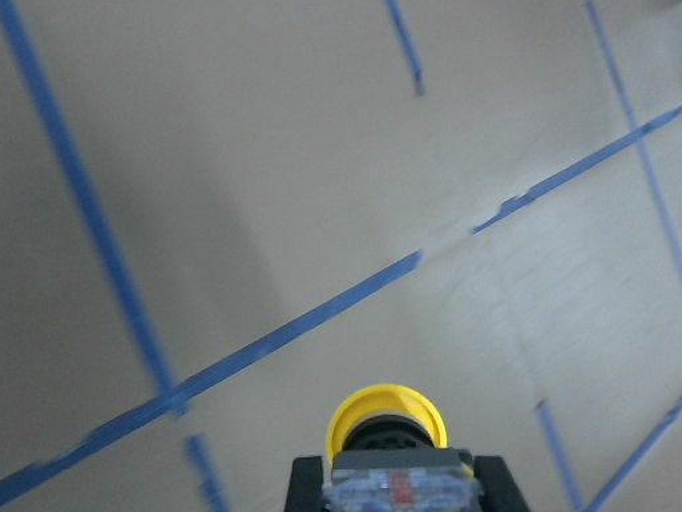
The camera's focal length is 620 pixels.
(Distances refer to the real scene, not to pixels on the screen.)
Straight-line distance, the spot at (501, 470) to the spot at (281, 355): 22 centimeters.
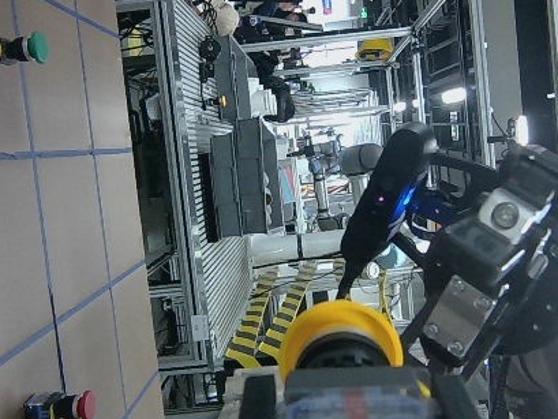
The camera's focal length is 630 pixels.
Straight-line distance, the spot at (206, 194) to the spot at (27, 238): 132 centimeters.
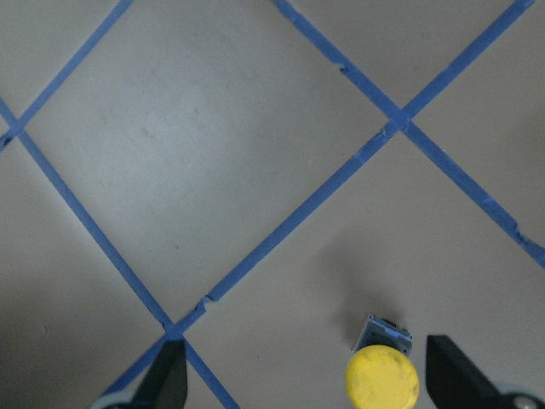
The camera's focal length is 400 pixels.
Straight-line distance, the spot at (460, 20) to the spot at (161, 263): 29 centimeters.
